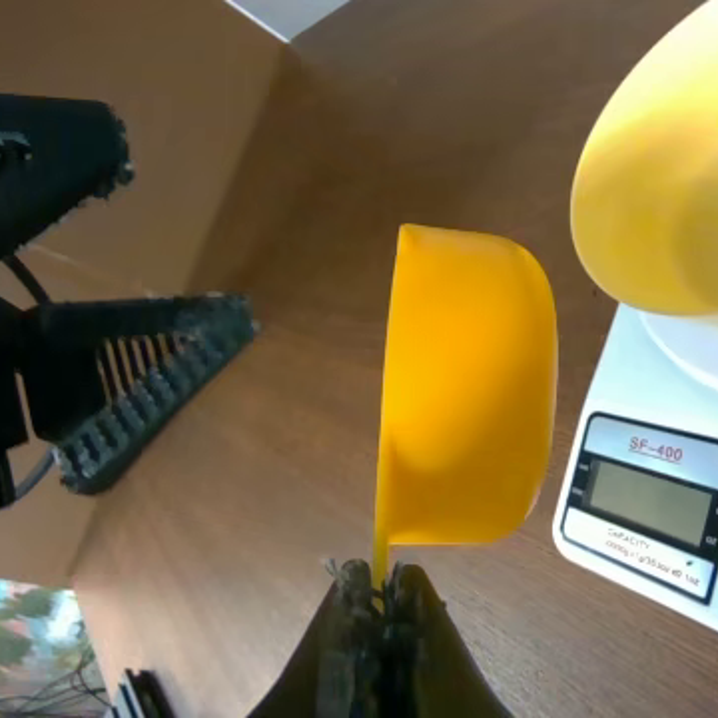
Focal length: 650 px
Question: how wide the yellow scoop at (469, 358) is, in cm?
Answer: 2.7cm

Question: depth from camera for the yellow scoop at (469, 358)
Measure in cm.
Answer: 10.2cm

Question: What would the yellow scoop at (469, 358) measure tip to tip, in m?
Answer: 0.053m

